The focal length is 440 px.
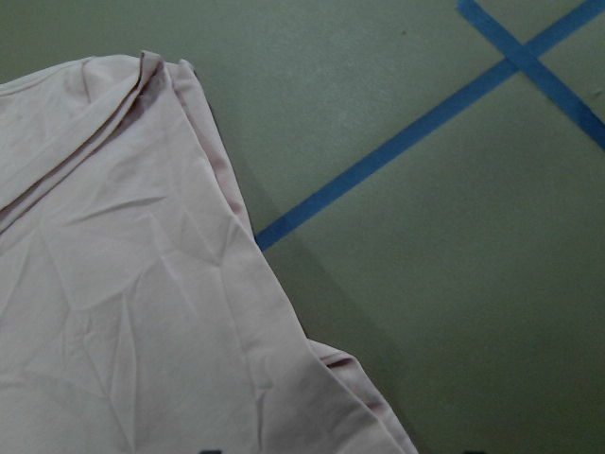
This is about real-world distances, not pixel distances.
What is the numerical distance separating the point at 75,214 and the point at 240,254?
0.113 metres

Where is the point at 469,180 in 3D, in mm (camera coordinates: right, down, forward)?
(79, -22, 209)

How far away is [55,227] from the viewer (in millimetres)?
263

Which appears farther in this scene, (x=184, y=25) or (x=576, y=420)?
(x=184, y=25)

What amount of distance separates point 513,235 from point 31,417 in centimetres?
26.3

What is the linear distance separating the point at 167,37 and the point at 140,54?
21 millimetres

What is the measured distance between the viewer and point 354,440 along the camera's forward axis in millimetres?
192

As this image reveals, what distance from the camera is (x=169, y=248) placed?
0.240 meters

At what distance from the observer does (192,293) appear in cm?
22.8

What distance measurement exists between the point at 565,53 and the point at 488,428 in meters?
0.180

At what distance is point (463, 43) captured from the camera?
9.02 inches

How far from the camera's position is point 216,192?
0.788 feet

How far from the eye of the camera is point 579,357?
179mm

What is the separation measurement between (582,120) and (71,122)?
29.2 cm

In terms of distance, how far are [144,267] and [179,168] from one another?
0.192 feet

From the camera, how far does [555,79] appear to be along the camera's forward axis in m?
0.212

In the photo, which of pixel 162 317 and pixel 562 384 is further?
pixel 162 317

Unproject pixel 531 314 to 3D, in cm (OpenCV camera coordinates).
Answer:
(9.8, 3.8, 18.8)

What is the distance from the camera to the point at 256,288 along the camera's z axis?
22.0 centimetres

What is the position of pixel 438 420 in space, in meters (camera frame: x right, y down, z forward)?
(0.057, 0.083, 0.186)

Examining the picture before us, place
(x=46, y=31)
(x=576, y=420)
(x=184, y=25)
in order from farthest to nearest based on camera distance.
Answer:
(x=46, y=31) → (x=184, y=25) → (x=576, y=420)

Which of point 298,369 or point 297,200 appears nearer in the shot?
point 298,369

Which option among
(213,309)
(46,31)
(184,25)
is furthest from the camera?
(46,31)
